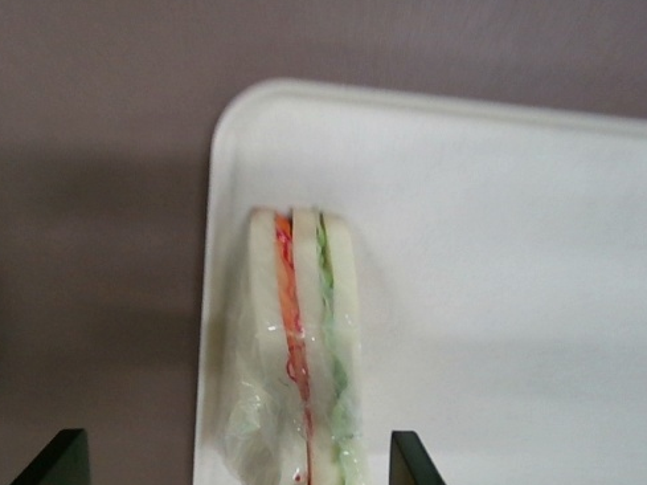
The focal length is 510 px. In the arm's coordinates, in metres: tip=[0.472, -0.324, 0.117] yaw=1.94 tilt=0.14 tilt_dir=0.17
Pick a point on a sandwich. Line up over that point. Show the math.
Sandwich: pixel (304, 373)
Spot straight below the gripper: (256, 351)
Gap right in the picture: about 0.021 m
Gap up in the picture: about -0.007 m
Picture right, in the arm's axes = (cos(yaw), sin(yaw)) = (cos(1.94), sin(1.94)) = (-0.361, 0.933)
Picture up, in the arm's axes = (-sin(yaw), cos(yaw)) = (-0.933, -0.361)
Move = gap right * picture right + gap up * picture up = 0.021 * (-0.361, 0.933) + (-0.007) * (-0.933, -0.361) = (-0.001, 0.022) m
New position = tip + move = (0.472, -0.324) + (-0.001, 0.022) = (0.471, -0.302) m
Length of the move = sqrt((-0.001)^2 + 0.022^2) = 0.022 m
Lined up before moving (within 0.02 m)? 0.022 >= 0.02, so no
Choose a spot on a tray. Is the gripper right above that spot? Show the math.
Tray: pixel (515, 281)
Spot straight below the gripper: (256, 351)
Gap right in the picture: about 0.133 m
Gap up in the picture: about 0.013 m
Picture right, in the arm's axes = (cos(yaw), sin(yaw)) = (cos(1.94), sin(1.94)) = (-0.361, 0.933)
Picture up, in the arm's axes = (-sin(yaw), cos(yaw)) = (-0.933, -0.361)
Move = gap right * picture right + gap up * picture up = 0.133 * (-0.361, 0.933) + 0.013 * (-0.933, -0.361) = (-0.060, 0.119) m
New position = tip + move = (0.472, -0.324) + (-0.060, 0.119) = (0.412, -0.205) m
Length of the move = sqrt((-0.060)^2 + 0.119^2) = 0.133 m
Lined up (within 0.02 m)? 0.133 >= 0.02, so no
